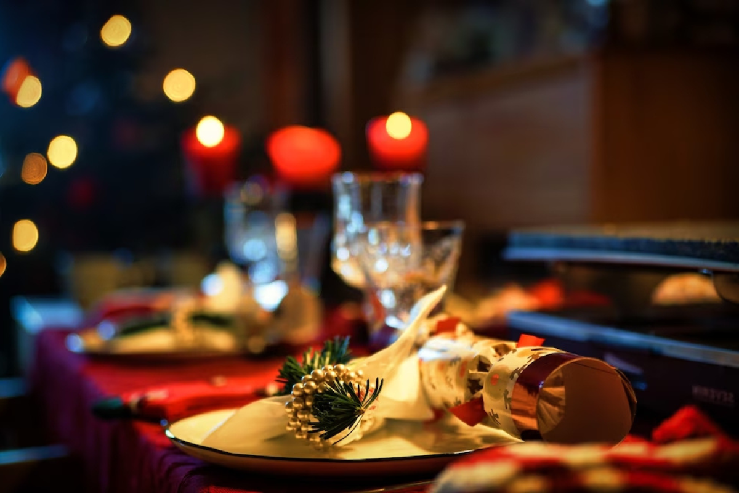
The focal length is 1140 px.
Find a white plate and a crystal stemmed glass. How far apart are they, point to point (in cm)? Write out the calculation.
White plate: pixel (342, 460), depth ≈ 72.4 cm
Crystal stemmed glass: pixel (368, 209), depth ≈ 118.5 cm
Difference across the image ≈ 17.4 cm
Depth difference = 118.5 − 72.4 = 46.1 cm
Distance = √(difference across the image² + depth difference²) = √(17.4² + 46.1²) = 49.3 cm
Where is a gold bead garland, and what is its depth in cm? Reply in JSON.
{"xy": [308, 397], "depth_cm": 74.4}
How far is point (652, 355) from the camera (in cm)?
85.2
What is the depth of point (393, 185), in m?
1.18
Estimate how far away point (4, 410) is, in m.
1.61
